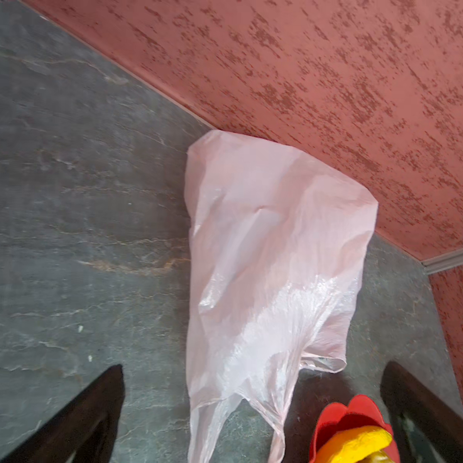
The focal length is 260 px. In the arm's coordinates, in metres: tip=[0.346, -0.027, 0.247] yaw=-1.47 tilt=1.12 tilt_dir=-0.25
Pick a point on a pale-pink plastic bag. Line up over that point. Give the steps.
Pale-pink plastic bag: pixel (271, 261)
Where the gripper would land: (112, 392)
Offset right in the image ~ 0.102 m
Offset up in the image ~ 0.111 m
Image right, in the arm's axes = (cos(yaw), sin(yaw)) = (cos(-1.47), sin(-1.47)) = (0.101, -0.995)
Image up, in the arm's axes = (-sin(yaw), cos(yaw)) = (0.995, 0.101)
Move = offset right * image right + offset up * image up = 0.102 * (0.101, -0.995) + 0.111 * (0.995, 0.101) = (0.121, -0.090) m
Goal = tip + move = (0.346, -0.027) + (0.121, -0.090) = (0.467, -0.117) m
Length of the move = sqrt(0.121**2 + (-0.090)**2) = 0.151 m
Lined up to begin with (within 0.02 m)? 0.151 >= 0.02, so no
